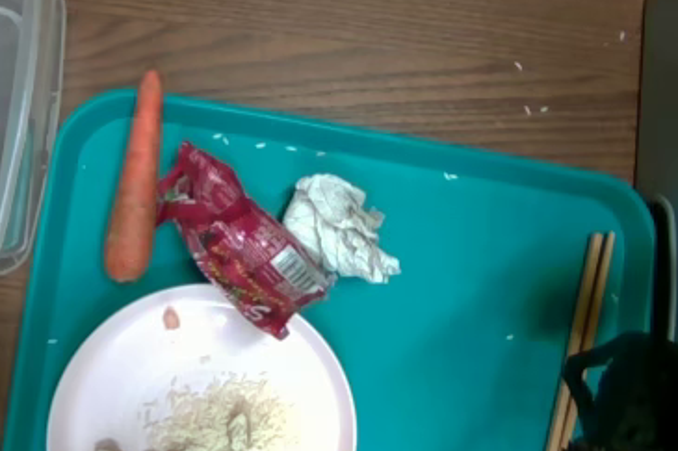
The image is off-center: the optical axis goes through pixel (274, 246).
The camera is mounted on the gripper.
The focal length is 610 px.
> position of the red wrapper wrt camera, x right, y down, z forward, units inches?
(-0.5, 0.3, 14.6)
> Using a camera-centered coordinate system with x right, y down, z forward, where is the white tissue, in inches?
(1.4, -0.5, 14.3)
